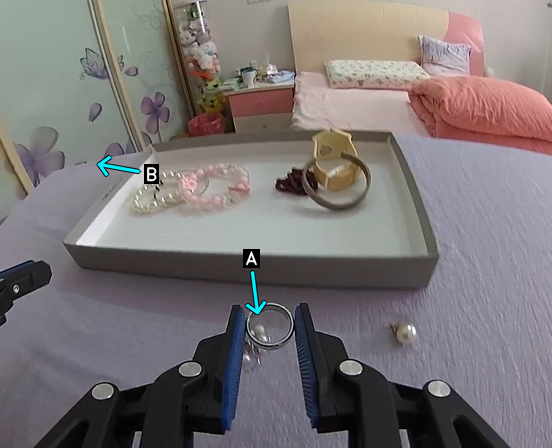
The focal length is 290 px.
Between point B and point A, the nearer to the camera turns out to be point A.
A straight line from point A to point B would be 48.2 centimeters long.
